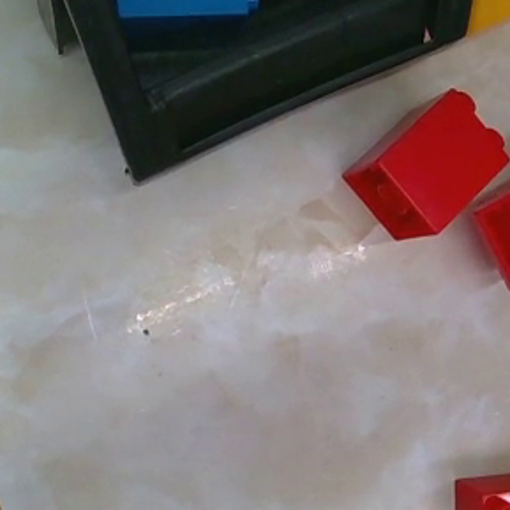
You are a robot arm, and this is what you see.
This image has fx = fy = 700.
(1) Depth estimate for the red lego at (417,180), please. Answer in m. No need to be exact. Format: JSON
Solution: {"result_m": 0.22}
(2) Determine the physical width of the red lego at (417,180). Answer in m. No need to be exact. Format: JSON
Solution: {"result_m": 0.05}
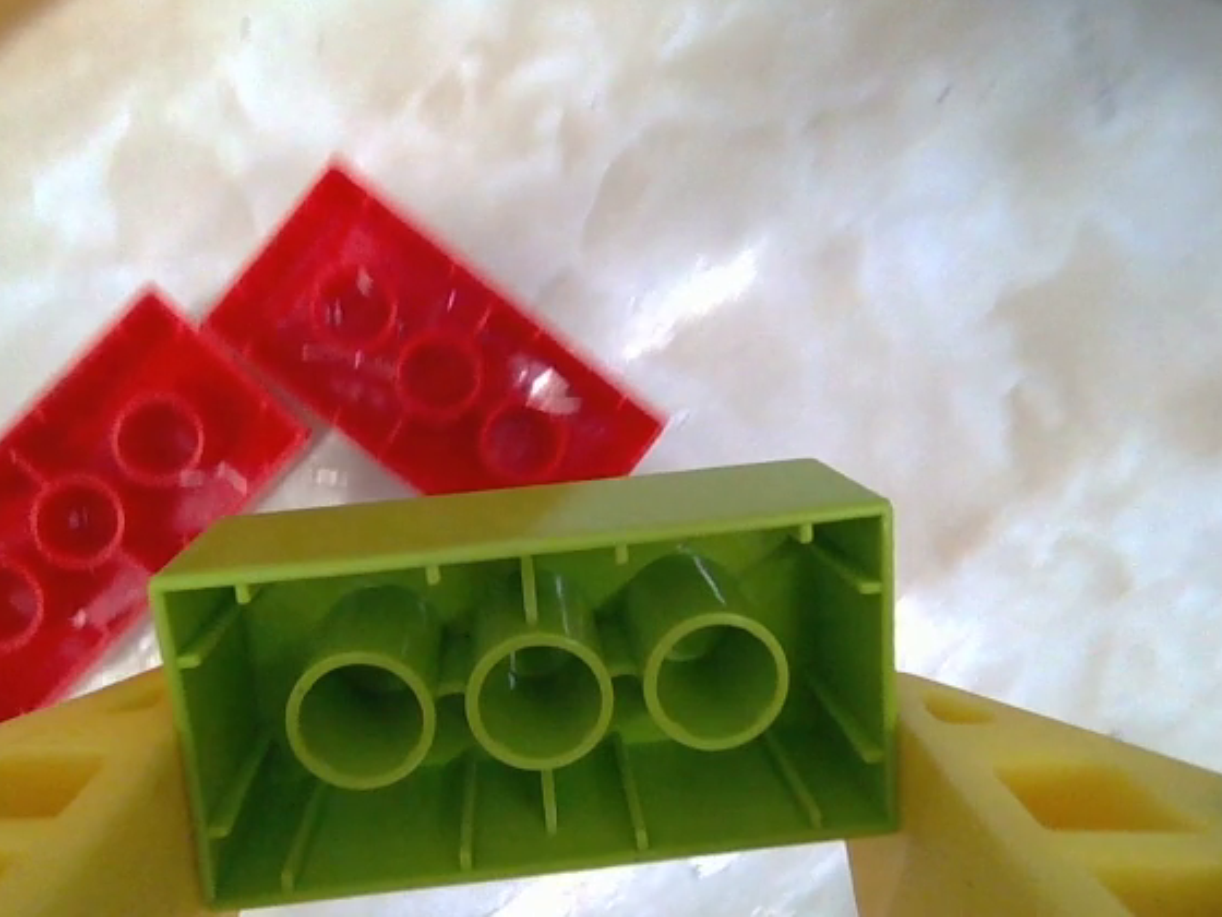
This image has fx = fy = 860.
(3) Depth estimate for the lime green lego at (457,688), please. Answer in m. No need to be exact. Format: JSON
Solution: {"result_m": 0.08}
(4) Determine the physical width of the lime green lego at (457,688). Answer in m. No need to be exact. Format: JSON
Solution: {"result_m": 0.03}
